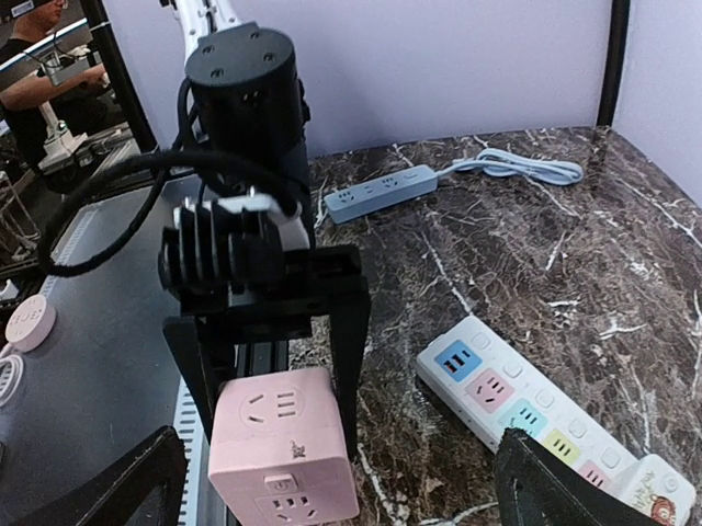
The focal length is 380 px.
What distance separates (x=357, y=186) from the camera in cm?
55.3

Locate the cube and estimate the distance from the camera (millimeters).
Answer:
[280,448], 140 millimeters

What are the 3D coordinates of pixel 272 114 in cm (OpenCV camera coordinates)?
(-3.4, -7.4, 17.4)

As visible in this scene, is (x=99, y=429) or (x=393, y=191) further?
(x=393, y=191)

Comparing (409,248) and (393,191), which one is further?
(393,191)

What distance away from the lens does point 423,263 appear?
1.512 ft

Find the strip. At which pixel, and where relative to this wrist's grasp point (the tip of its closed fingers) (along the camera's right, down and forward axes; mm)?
[538, 410], offset (169, 74, 183)

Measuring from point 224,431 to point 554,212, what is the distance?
0.52 m

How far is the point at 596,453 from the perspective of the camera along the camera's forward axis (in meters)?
0.23

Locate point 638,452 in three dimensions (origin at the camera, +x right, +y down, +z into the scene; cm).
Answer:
(28.0, 17.7, 24.5)

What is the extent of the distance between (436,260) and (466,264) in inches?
1.54

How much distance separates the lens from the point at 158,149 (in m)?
0.72

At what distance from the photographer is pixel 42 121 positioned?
0.92 meters

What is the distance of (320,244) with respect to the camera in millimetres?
514

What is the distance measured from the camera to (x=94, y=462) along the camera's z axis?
0.32m

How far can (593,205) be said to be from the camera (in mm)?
487

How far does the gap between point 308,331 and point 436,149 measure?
0.54 metres

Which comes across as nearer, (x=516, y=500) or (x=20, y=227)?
(x=516, y=500)

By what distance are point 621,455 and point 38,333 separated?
0.74m
